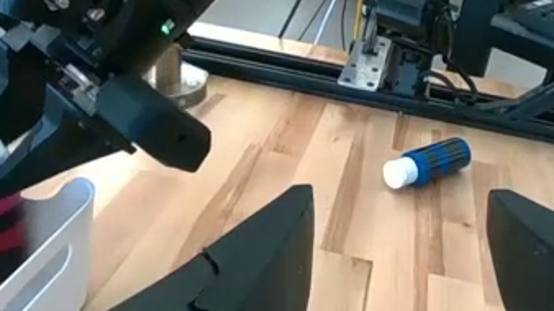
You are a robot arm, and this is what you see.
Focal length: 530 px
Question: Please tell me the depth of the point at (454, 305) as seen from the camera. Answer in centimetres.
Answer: The z-distance from the camera to the point at (454, 305) is 38.5 cm.

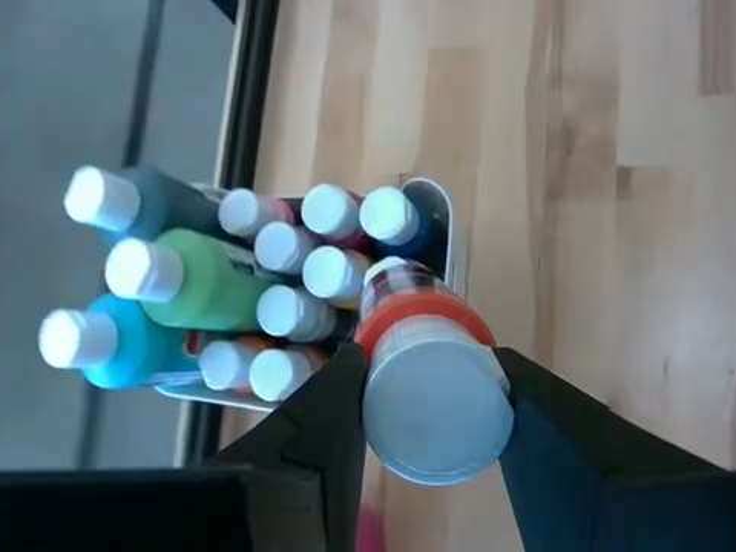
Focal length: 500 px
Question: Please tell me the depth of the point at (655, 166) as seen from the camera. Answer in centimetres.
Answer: The z-distance from the camera to the point at (655, 166) is 30.1 cm.

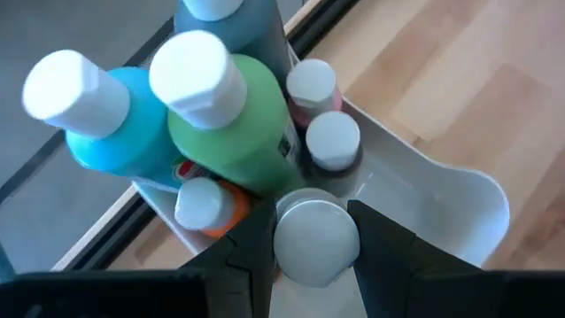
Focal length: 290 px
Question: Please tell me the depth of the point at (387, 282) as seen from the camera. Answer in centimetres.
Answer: The z-distance from the camera to the point at (387, 282) is 7.1 cm.

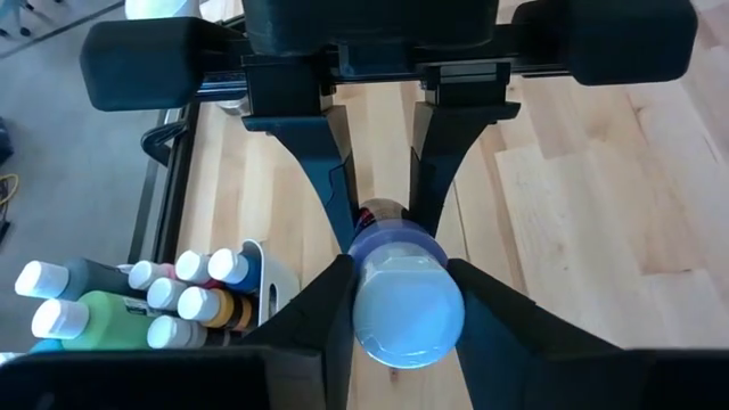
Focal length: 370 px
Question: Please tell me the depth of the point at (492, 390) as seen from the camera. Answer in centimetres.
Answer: The z-distance from the camera to the point at (492, 390) is 7.4 cm.

